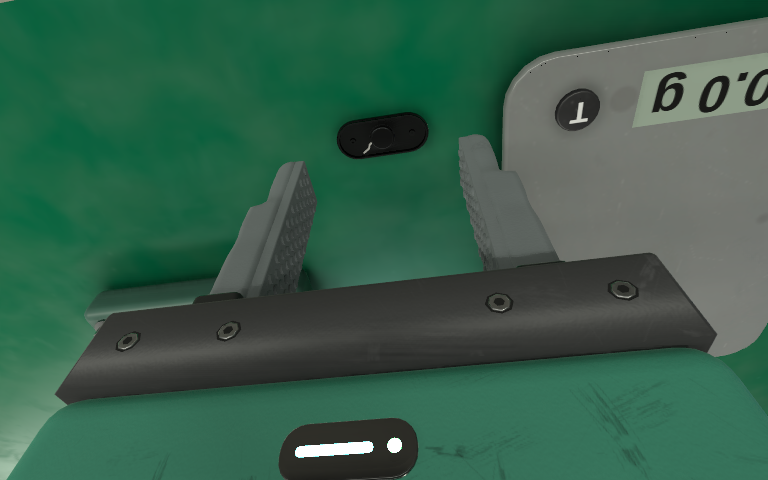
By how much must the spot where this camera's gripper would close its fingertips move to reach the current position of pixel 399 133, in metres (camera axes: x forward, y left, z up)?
(0.035, -0.008, 0.024)

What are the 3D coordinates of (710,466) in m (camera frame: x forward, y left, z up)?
(0.047, -0.038, -0.026)

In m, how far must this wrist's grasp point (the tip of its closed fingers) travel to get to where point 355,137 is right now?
0.045

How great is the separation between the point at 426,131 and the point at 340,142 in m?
0.042

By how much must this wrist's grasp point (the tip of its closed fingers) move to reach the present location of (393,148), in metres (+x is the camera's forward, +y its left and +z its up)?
(0.040, -0.005, 0.018)

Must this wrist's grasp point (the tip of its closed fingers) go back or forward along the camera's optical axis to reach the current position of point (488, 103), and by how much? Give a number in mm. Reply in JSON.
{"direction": "forward", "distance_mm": 29}

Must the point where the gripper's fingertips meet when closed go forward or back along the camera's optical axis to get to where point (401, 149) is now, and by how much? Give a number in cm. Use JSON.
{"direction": "forward", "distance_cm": 4.0}

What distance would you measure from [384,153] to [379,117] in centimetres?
1.8

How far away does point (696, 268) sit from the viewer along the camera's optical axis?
0.231 metres

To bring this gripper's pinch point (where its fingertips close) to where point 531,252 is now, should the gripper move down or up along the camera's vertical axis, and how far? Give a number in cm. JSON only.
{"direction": "down", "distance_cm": 3.0}

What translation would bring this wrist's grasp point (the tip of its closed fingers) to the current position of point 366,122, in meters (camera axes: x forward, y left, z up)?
(0.030, 0.008, 0.028)

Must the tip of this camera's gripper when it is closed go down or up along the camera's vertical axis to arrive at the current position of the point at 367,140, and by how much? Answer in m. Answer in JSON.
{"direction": "up", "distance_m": 0.021}

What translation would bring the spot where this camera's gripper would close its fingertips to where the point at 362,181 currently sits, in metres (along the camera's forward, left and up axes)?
(0.054, 0.011, 0.004)

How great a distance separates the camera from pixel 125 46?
176 millimetres

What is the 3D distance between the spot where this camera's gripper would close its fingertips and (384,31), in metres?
0.061

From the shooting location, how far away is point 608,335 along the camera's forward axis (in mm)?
63

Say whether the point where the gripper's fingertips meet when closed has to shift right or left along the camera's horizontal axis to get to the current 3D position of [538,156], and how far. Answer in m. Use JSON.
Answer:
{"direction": "right", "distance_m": 0.071}

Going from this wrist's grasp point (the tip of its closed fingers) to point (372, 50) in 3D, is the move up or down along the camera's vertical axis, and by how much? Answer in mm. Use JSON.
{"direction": "up", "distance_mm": 55}

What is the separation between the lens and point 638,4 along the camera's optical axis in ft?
0.545
